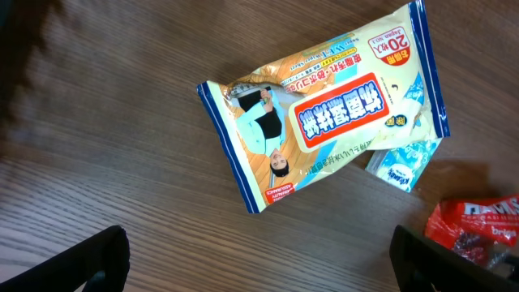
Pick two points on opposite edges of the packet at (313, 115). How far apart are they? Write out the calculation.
Actual size ≈ 21.7 cm
Edge pixels: (224, 150), (435, 68)
Apparent size = √((435 - 224)² + (150 - 68)²) = 226 px
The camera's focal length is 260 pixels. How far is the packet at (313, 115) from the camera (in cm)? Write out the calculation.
Depth = focal length × actual size / apparent size = 260 × 21.7 / 226 = 25.0 cm
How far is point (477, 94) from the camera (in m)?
0.305
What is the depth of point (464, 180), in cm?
33.1
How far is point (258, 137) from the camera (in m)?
0.235
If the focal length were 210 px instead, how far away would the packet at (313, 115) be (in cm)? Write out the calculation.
Depth = focal length × actual size / apparent size = 210 × 21.7 / 226 = 20.2 cm
